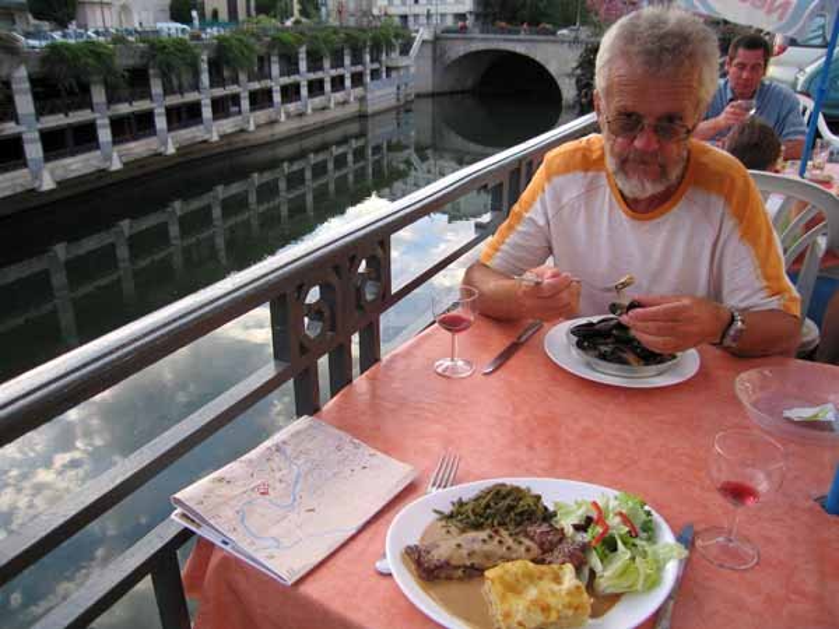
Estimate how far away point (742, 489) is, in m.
0.907
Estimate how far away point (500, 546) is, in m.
0.830
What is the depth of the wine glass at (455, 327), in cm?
137.7
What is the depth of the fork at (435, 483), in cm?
101.9
